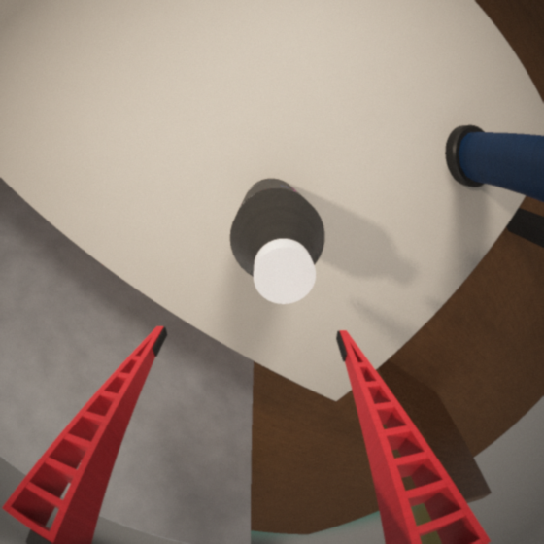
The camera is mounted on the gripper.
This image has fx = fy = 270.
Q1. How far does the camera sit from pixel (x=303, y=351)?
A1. Around 40.4 centimeters.

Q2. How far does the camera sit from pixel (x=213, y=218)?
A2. Around 31.6 centimeters.

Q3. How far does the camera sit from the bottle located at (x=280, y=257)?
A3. Around 12.3 centimeters.

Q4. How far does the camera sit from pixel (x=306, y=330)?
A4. Around 38.8 centimeters.

